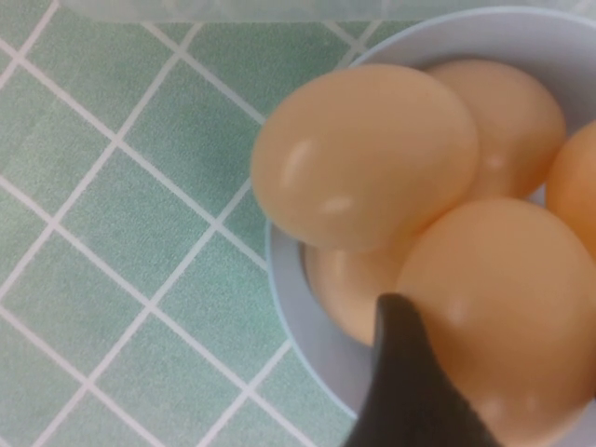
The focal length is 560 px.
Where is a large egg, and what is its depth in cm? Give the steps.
Location: (367, 153)
Opposite edges: (269, 217), (456, 95)
Apparent span = √((456 − 269)² + (217 − 95)²) = 223 px
True span ≈ 5.3 cm
Depth = focal length × true span / apparent span = 560 × 5.3 / 223 = 13.3 cm
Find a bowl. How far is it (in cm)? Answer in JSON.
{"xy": [549, 44], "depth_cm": 15.0}
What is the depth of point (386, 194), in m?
0.12
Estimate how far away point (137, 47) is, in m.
0.20
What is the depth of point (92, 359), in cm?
21.5
